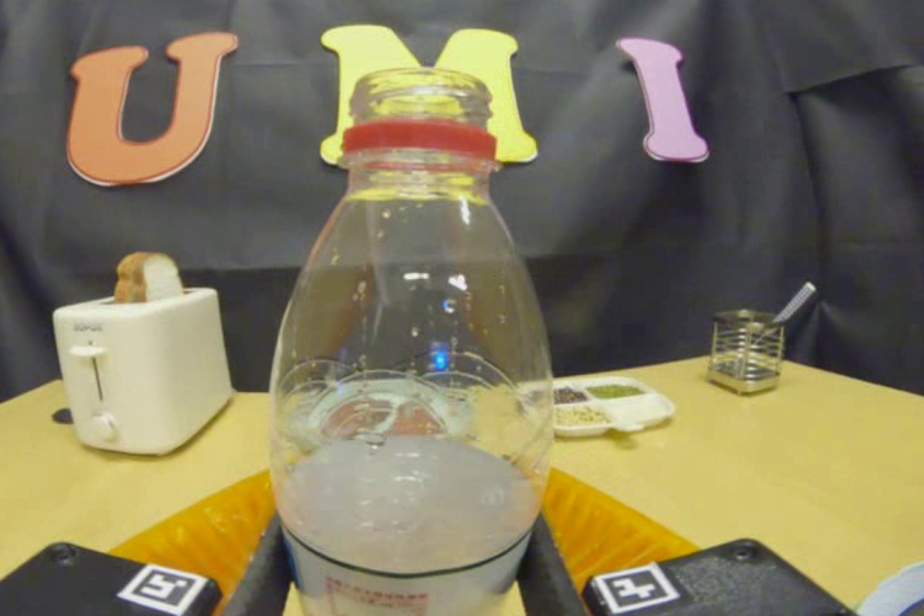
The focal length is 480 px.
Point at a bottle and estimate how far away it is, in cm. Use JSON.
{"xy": [411, 355], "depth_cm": 8.5}
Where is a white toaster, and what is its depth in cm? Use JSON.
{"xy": [140, 347], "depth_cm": 37.0}
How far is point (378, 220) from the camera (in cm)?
9.2
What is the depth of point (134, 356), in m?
0.37
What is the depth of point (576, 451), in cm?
38.4
